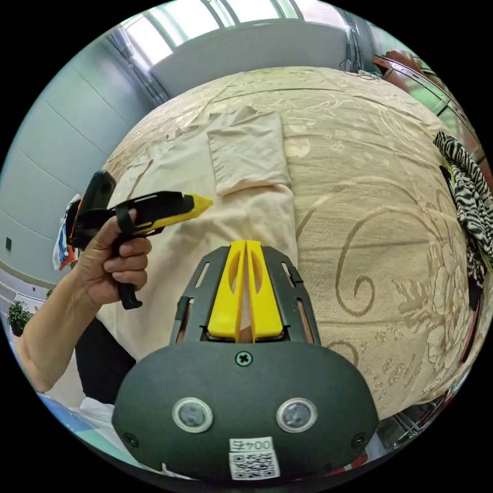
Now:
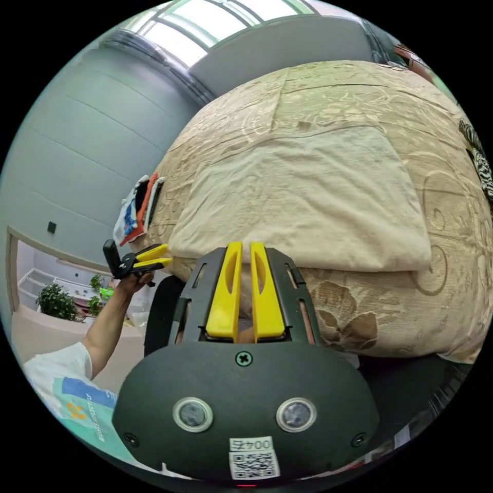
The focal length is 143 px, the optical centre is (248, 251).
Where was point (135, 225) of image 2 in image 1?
[66, 253]
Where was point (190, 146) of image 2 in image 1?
[120, 159]
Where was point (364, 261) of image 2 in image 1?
hidden
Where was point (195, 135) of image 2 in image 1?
[129, 145]
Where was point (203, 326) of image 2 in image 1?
on the gripper
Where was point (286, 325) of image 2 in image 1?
on the gripper
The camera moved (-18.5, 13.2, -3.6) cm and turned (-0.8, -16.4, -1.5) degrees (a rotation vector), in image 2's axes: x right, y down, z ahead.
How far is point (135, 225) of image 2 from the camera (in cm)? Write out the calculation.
Same point in image 1: (66, 253)
Lens distortion: too large to triangulate
Depth ≈ 65.3 cm
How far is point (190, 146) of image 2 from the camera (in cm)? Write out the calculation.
Same point in image 1: (120, 159)
Lens distortion: too large to triangulate
Depth ≈ 77.6 cm
